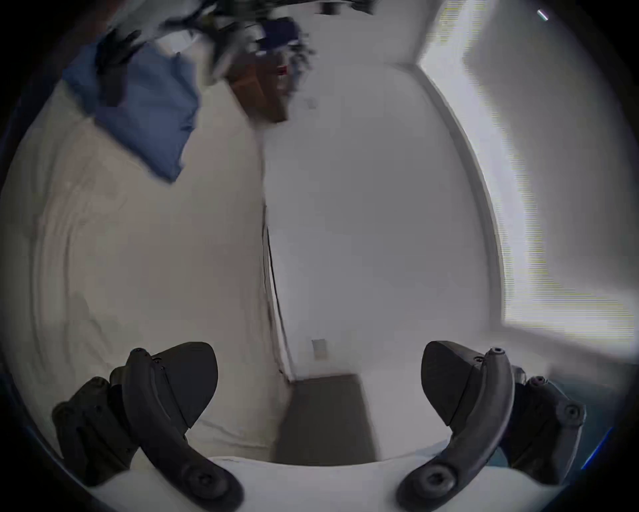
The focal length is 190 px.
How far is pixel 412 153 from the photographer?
1360mm

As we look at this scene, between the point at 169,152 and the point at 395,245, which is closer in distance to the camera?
the point at 169,152

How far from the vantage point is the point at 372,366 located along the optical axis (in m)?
1.297

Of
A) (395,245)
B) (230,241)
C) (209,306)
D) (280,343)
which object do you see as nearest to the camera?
(209,306)

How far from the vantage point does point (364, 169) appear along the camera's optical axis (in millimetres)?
1380

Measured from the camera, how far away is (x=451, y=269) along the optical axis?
1.286 meters

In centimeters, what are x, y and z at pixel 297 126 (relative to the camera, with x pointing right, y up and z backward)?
(-19.9, 117.0, -144.7)

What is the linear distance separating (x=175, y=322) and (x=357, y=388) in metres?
1.169

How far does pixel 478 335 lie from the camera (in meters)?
1.225

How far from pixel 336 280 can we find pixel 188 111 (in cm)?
130.0

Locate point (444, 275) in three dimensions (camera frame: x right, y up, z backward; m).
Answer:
(0.988, -0.152, -1.288)

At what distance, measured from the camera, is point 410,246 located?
1.321 metres

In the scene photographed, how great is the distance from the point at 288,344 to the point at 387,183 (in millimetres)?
1478

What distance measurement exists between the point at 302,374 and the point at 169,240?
1.388 meters

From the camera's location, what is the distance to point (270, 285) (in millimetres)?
1230

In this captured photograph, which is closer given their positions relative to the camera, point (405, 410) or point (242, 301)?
point (242, 301)

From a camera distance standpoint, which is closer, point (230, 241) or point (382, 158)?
point (230, 241)

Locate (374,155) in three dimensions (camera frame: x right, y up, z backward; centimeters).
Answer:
(45.3, 83.3, -138.1)

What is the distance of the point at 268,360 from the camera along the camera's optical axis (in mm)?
896

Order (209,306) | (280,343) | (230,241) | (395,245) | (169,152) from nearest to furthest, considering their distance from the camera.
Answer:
(169,152), (209,306), (230,241), (280,343), (395,245)

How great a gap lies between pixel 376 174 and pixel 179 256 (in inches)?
55.64

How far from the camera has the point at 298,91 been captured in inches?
56.66

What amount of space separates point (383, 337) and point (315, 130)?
5.920 feet
